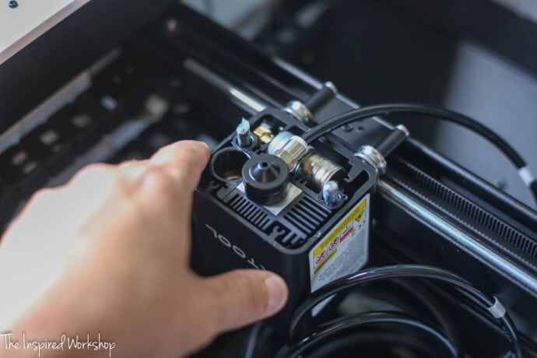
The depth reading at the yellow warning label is 44.7 cm.
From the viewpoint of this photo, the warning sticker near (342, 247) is 46.2 cm away.
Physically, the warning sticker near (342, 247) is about 5.3 cm in length.
